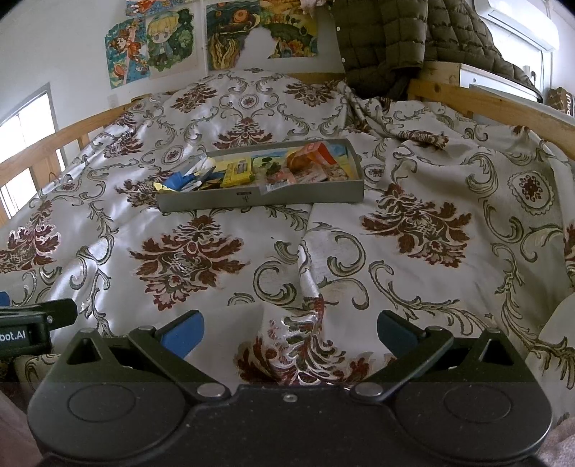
From the lens, the bedspread near 431,287 is about 24.8 centimetres away.
The depth of the yellow packet near 238,173 is 44.4 centimetres.
The Euclidean distance from the spot at 390,303 to the bedspread near 431,287 measures 5.2 centimetres.
The camera sees the tray near 316,192 at a depth of 39.3 centimetres.
Looking through the camera, the spot at 249,206 is about 42.4 centimetres away.
As far as I can tell, the spot at 505,168 is 28.3 centimetres from the camera.
